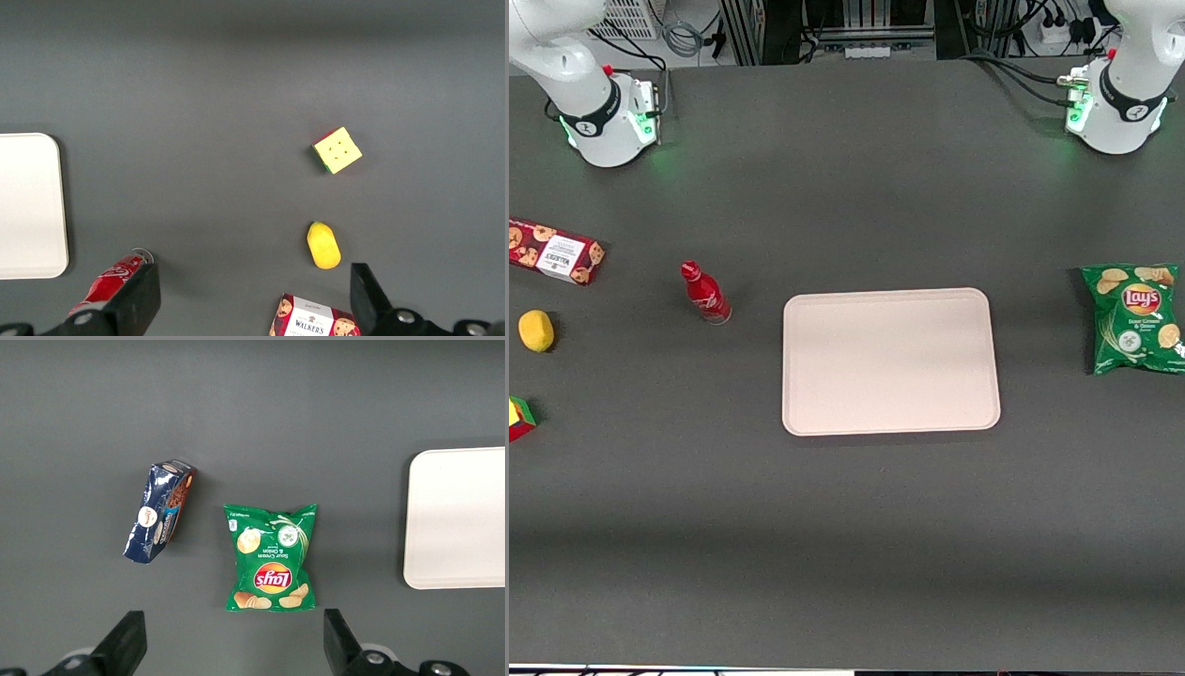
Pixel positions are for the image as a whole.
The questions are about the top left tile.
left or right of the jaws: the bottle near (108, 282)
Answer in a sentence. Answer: Measured against the claw, the bottle near (108, 282) lies left.
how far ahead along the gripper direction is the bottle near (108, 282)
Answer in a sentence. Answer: The along-axis distance from the fingertips to the bottle near (108, 282) works out to 0.303 m.
